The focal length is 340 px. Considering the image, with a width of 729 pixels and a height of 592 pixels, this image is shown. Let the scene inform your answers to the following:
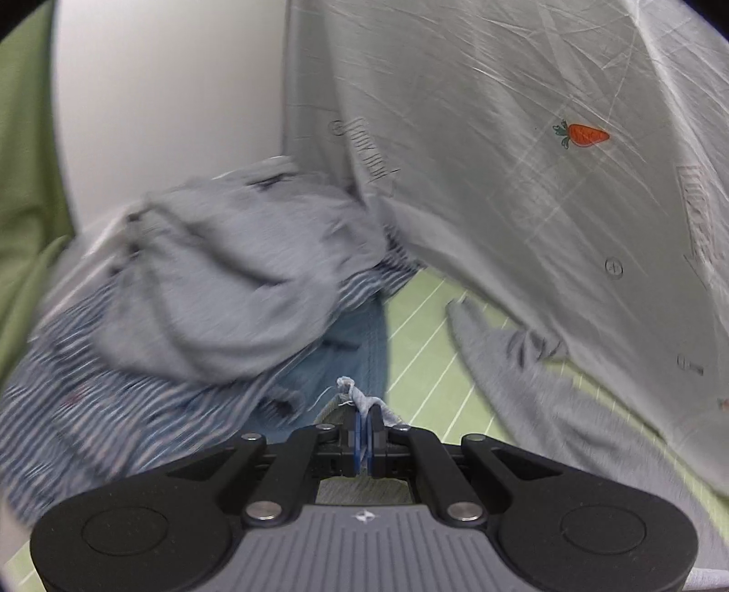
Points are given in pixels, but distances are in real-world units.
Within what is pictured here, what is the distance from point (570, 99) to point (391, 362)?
1.266 ft

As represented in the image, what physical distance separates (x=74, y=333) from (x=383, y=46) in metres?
0.529

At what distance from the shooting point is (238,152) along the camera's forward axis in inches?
18.72

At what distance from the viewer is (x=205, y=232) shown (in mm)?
277

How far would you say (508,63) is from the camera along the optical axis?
0.938 ft

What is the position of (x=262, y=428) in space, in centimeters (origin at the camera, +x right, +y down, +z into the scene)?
(-8.9, 8.6, 28.0)

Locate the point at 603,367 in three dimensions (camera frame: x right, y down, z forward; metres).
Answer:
(0.368, 0.056, 0.425)

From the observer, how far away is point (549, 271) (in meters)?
0.417

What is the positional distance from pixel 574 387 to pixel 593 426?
0.068m

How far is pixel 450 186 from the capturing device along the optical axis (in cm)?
45.1

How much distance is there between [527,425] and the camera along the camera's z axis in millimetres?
357

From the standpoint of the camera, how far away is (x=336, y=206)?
0.391m

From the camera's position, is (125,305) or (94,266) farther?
(94,266)

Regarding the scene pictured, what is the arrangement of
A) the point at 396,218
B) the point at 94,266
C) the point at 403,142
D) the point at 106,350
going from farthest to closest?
the point at 396,218 → the point at 403,142 → the point at 94,266 → the point at 106,350

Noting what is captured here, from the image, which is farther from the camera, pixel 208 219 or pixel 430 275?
pixel 430 275

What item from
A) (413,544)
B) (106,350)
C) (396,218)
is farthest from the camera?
(396,218)

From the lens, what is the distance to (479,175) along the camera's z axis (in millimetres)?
408

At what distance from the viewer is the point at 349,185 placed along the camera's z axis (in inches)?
20.88

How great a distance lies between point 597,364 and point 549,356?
3.49 inches

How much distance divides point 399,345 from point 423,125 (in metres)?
0.315

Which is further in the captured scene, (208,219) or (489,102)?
(489,102)

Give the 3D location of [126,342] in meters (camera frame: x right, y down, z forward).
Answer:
(-0.210, 0.010, 0.246)

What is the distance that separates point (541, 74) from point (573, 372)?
0.418 meters
